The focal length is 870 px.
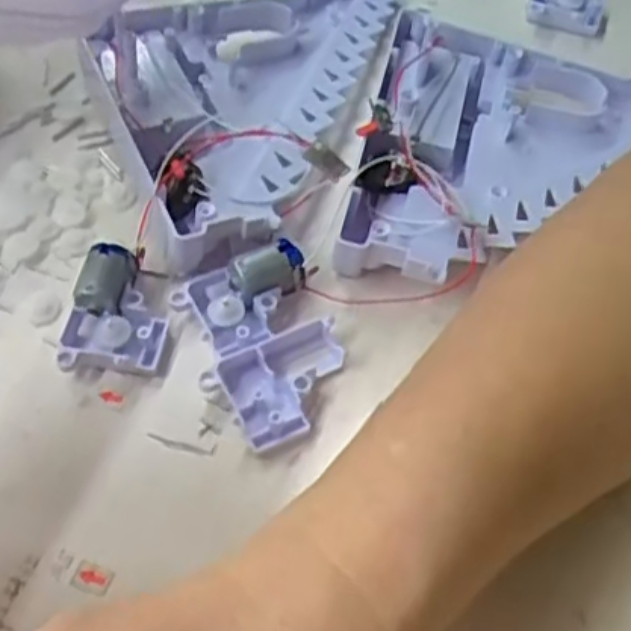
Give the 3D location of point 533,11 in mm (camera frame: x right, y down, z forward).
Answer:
(108, -151, 429)

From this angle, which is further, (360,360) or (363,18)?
(363,18)

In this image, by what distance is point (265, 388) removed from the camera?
31.6cm

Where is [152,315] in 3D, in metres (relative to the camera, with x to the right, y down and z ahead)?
(-0.061, 0.000, 0.322)

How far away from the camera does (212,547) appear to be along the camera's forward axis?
28.6cm

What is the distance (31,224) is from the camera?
34.7 centimetres

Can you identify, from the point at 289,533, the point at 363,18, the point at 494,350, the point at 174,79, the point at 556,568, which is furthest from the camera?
the point at 363,18

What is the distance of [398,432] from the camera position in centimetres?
23.5

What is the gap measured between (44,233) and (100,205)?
1.10 inches

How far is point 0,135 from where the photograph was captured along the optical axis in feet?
1.25

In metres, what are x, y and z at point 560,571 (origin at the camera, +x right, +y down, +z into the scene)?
(0.079, 0.082, 0.282)

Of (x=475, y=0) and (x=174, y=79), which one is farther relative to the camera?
(x=475, y=0)

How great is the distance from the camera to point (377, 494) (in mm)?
221

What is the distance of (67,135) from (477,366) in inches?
8.86

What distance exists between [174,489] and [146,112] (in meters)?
0.16

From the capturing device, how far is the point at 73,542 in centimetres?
28.3

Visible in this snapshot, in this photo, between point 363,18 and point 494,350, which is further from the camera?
point 363,18

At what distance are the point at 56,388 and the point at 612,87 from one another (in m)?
0.27

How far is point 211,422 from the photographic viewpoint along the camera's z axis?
1.012 feet

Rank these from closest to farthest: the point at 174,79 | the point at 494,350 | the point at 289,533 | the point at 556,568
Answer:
the point at 289,533 < the point at 494,350 < the point at 556,568 < the point at 174,79

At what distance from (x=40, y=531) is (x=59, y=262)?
0.353 feet

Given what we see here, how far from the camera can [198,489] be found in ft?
0.97
